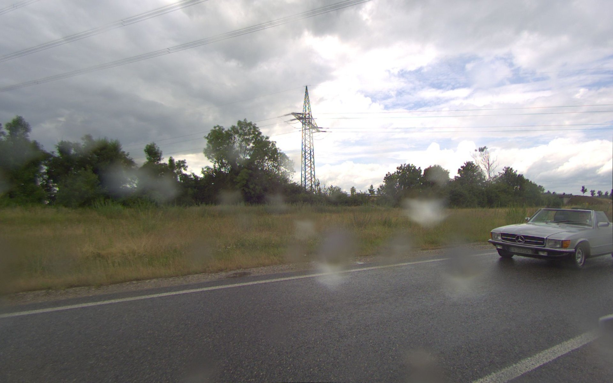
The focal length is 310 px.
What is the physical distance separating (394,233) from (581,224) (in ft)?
18.1

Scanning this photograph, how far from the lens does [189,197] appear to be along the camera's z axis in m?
46.2

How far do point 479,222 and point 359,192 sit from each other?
4612cm

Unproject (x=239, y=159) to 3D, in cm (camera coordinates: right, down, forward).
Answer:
(-919, -439, 4156)

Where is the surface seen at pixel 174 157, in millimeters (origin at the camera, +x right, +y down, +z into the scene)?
(-19928, -5161, 46597)

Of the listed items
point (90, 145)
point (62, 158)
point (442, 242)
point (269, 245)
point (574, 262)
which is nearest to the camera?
point (574, 262)

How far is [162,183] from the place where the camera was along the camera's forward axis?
4172 centimetres

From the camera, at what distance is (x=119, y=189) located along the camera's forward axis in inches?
1535

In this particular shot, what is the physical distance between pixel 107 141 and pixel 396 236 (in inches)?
1597

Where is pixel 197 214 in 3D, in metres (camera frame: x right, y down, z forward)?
(-8.81, 1.54, 24.94)

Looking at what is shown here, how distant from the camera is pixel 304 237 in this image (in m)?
10.5

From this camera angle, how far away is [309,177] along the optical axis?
65569 millimetres

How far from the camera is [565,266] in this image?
7.06 meters

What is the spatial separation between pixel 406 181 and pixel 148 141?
197 ft

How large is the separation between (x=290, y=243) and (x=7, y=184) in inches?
1434

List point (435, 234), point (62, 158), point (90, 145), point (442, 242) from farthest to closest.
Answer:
point (90, 145), point (62, 158), point (435, 234), point (442, 242)

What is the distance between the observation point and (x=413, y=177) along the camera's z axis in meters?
79.8

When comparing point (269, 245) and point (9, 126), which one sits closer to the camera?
point (269, 245)

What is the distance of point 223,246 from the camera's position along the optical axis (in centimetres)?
920

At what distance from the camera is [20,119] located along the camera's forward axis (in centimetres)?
3375

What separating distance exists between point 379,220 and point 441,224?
3073mm

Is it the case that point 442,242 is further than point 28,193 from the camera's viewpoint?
No

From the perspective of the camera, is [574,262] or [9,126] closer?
[574,262]
